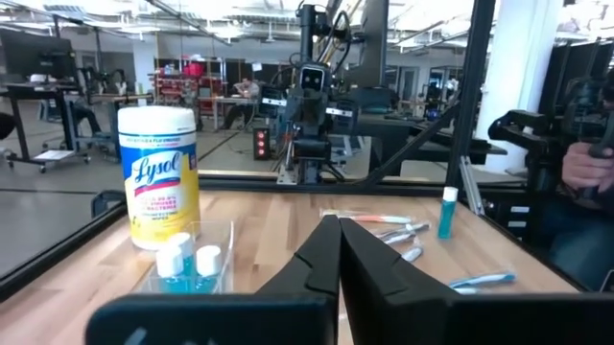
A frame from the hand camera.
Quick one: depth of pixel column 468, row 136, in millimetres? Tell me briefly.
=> Pixel column 468, row 136 is at a depth of 747 mm.
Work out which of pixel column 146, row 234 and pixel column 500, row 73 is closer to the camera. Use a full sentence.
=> Pixel column 146, row 234 and pixel column 500, row 73 differ in depth, and the closer of them is pixel column 146, row 234.
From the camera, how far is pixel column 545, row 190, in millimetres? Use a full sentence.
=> The distance from the camera to pixel column 545, row 190 is 808 mm.
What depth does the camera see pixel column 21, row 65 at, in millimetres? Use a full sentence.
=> Pixel column 21, row 65 lies at roughly 3347 mm from the camera.
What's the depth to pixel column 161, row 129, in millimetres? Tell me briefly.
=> The depth at pixel column 161, row 129 is 445 mm.
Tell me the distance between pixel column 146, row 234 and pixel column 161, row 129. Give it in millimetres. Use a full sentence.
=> The vector from pixel column 146, row 234 to pixel column 161, row 129 has a length of 167 mm.
